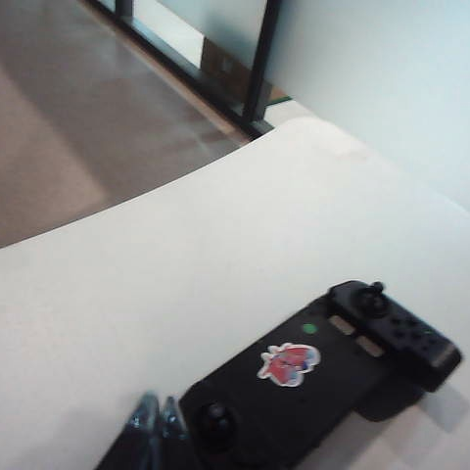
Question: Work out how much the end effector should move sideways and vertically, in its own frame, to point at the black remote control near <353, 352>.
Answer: 125 millimeters right, 166 millimeters down.

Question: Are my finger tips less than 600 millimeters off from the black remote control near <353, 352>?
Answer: Yes.

